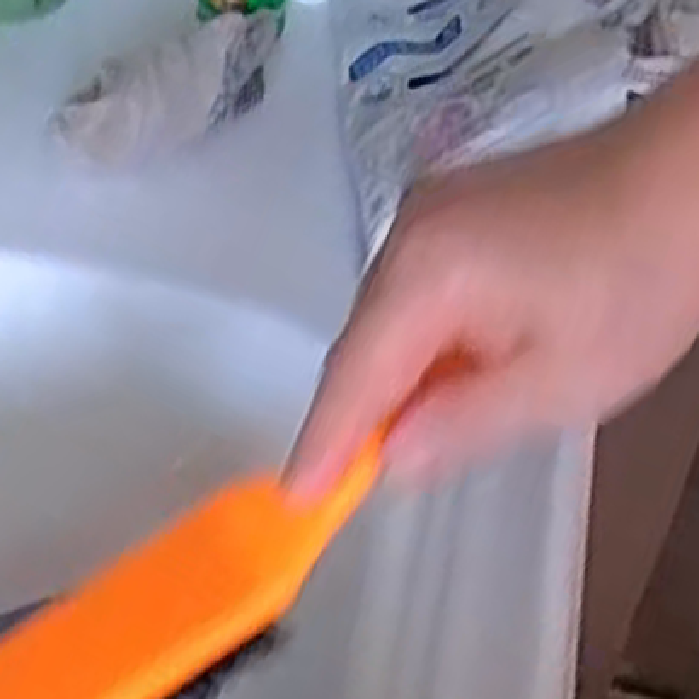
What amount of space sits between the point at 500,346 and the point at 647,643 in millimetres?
1102

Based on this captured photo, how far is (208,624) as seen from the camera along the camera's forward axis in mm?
345

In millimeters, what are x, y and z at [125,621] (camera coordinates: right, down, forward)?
(-58, 69, 353)

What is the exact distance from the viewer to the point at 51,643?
0.35 m

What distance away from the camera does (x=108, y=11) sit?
728 millimetres

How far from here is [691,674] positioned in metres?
1.35

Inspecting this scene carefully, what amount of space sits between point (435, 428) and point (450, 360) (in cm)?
1.9

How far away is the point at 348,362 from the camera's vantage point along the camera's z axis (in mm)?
330

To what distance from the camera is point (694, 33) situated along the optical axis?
0.58m

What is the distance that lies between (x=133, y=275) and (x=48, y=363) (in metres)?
0.06

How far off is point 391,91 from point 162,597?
0.35 m

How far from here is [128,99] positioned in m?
0.59

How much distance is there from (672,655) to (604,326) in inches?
43.38

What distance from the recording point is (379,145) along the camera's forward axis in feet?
2.00

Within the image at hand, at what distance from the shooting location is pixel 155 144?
0.61m

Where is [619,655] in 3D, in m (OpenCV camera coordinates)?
(0.255, 0.287, 1.362)

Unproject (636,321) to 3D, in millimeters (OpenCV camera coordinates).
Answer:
(65, -7, 313)
